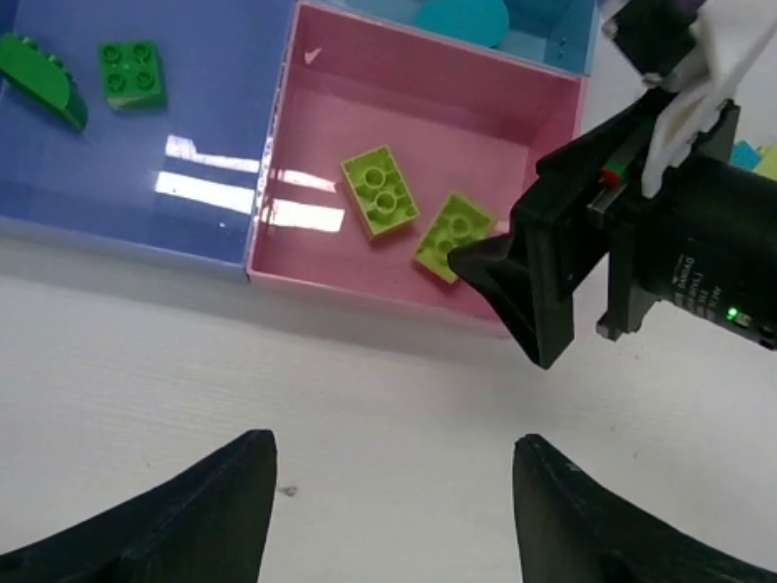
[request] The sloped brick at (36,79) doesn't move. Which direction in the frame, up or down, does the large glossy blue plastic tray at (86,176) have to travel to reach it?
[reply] Up.
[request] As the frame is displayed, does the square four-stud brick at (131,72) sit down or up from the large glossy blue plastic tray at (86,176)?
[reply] Up.
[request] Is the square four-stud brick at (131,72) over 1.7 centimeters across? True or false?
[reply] True.
